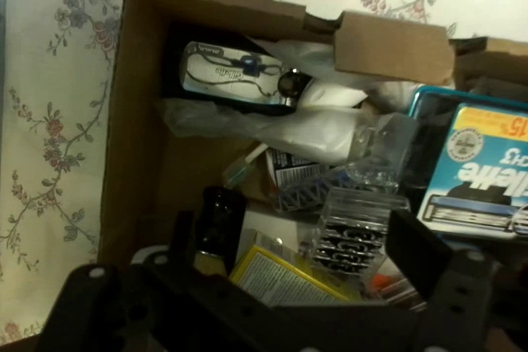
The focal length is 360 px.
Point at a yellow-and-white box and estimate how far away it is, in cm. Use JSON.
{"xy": [287, 281], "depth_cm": 25.1}
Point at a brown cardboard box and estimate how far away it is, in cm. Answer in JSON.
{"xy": [126, 146], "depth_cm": 23.1}
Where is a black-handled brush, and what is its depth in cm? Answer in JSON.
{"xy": [219, 220], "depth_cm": 27.7}
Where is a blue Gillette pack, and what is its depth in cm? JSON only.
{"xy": [488, 170], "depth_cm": 21.6}
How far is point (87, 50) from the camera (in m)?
0.285
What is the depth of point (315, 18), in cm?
19.2
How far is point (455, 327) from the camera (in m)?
0.077
